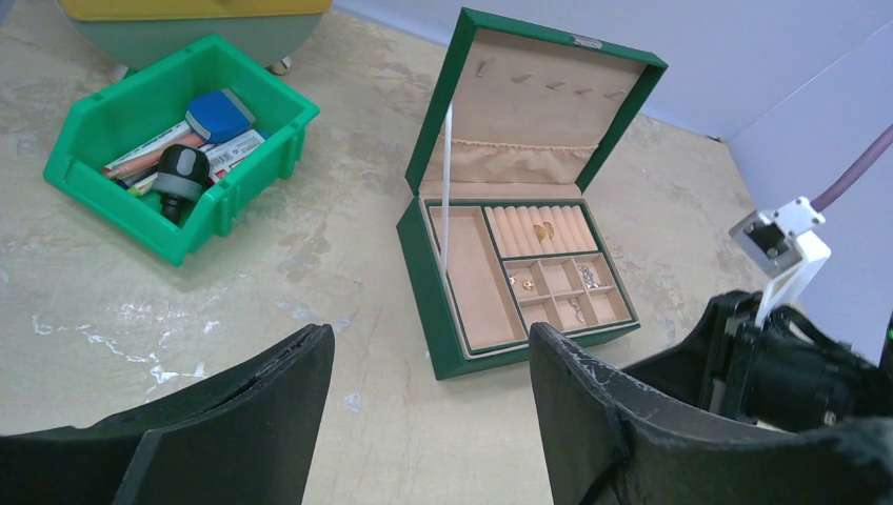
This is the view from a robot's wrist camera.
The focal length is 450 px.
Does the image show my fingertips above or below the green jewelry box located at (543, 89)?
Below
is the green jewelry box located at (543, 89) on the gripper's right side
Yes
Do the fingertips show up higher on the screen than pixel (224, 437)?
Yes
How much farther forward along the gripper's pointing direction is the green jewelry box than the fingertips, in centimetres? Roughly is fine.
32 cm
